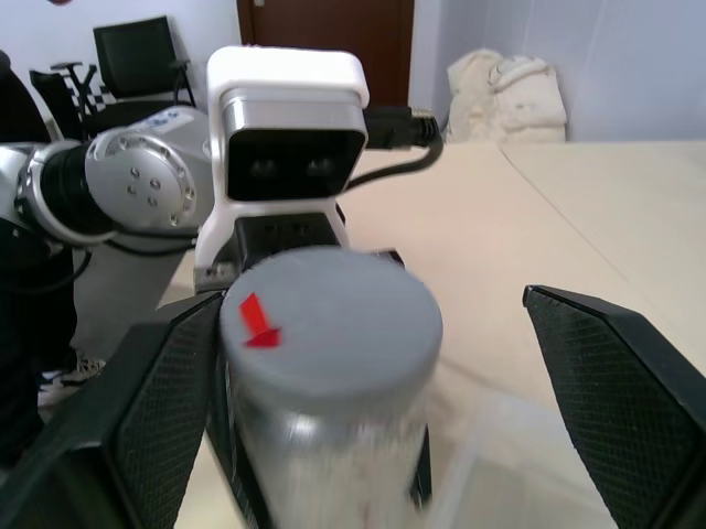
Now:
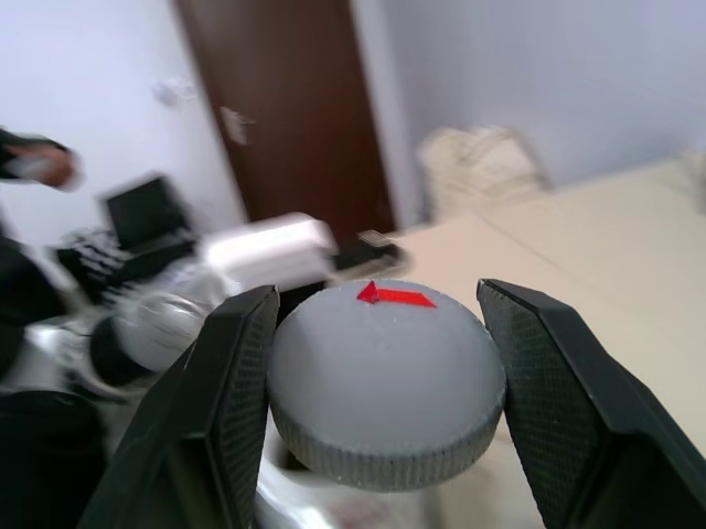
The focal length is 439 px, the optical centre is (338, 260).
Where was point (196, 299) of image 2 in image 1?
[176, 144]
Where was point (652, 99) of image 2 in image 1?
out of view
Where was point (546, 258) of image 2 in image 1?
[552, 207]
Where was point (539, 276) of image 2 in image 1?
[541, 223]
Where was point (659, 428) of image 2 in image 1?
on the gripper
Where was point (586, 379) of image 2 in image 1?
on the gripper
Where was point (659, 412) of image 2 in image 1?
on the gripper
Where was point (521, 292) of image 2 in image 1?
on the gripper
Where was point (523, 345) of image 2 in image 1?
on the gripper
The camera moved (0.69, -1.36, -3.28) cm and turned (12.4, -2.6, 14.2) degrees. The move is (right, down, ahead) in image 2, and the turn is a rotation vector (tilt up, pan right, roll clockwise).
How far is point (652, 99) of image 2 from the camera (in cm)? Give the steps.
Same point in image 1: out of view, so can't triangulate
Depth ~ 82.5 cm
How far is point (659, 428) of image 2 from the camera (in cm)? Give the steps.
Same point in image 1: it moves with the camera, so can't triangulate
Depth ~ 5.8 cm
